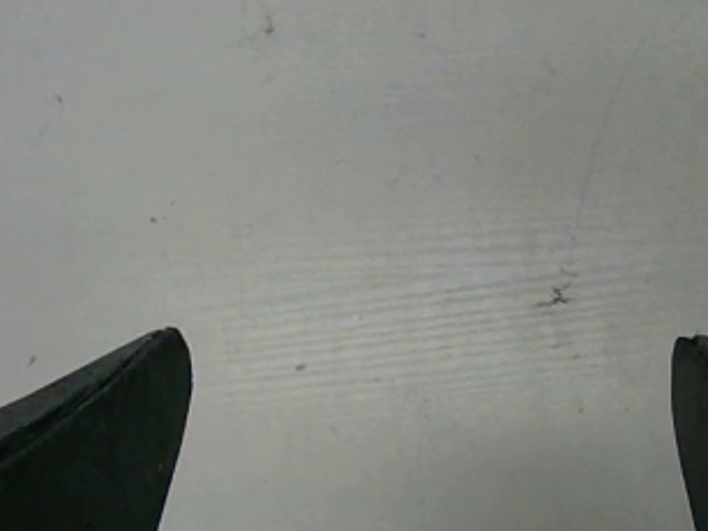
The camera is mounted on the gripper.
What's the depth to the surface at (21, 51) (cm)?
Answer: 41.3 centimeters.
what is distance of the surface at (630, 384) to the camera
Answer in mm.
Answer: 349 millimeters.
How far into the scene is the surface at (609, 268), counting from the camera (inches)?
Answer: 14.0 inches.
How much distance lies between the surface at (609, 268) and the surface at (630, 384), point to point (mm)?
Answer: 47 millimeters.
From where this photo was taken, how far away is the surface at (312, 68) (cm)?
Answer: 39.0 centimeters.
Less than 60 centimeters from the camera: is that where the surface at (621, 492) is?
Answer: Yes.
